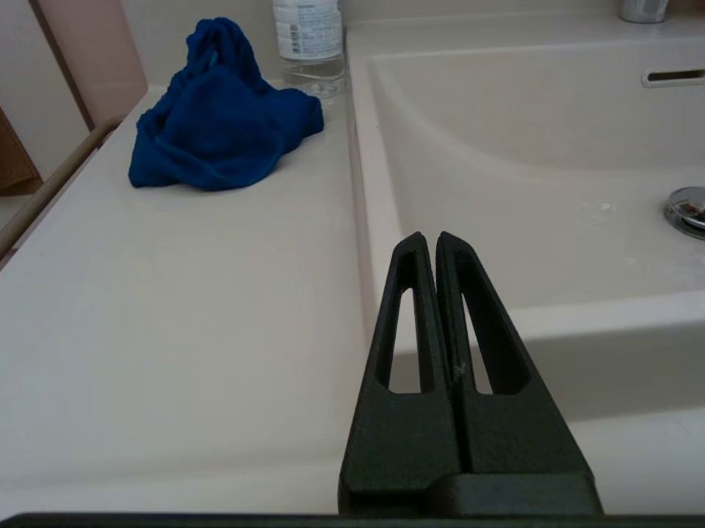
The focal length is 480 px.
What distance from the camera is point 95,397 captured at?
228 millimetres

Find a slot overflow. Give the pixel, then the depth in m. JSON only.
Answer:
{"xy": [676, 75], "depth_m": 0.429}

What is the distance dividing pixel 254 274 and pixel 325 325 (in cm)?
6.1

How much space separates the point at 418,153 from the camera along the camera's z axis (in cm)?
42.6

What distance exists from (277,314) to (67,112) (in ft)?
1.496

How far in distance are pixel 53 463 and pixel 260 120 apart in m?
0.251

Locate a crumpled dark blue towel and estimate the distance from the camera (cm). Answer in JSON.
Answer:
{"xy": [217, 117], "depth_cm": 35.6}

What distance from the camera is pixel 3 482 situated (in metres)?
0.201

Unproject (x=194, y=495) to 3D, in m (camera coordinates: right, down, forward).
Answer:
(-0.060, 0.089, 0.187)

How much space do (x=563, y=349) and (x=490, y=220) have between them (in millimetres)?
254

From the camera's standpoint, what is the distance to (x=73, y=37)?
1.714 ft

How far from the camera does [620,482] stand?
17.3 cm

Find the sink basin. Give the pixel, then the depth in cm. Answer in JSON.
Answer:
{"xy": [579, 146], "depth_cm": 45.3}

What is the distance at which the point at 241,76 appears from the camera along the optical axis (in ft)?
1.238

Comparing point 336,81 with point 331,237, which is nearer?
point 331,237

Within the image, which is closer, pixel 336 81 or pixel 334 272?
pixel 334 272

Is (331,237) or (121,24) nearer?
(331,237)

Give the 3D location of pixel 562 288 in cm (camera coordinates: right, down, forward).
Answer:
(15.4, 1.8, 33.9)

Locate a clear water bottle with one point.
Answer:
[307, 45]

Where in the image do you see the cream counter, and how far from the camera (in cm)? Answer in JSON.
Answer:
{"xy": [139, 315], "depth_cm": 26.6}

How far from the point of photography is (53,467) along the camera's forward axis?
203 mm

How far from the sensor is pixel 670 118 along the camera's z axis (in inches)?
17.42
